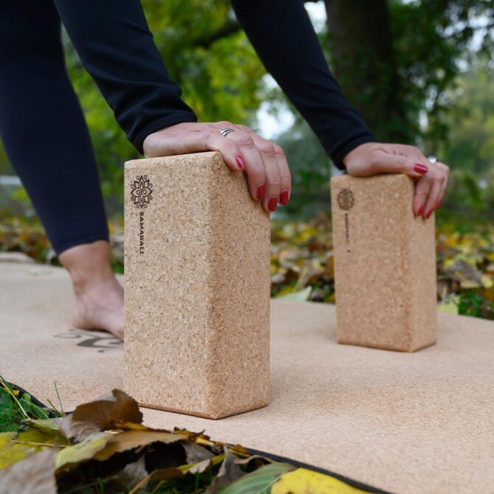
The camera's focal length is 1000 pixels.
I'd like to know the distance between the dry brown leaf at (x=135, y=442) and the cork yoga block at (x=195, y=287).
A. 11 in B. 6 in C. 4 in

B

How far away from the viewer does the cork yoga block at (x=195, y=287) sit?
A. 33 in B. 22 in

A

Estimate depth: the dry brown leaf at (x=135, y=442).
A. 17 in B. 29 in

B

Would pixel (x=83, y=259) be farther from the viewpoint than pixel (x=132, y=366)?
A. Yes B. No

A

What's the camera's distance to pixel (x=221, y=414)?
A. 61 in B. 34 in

B

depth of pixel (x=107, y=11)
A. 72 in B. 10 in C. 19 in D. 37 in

D

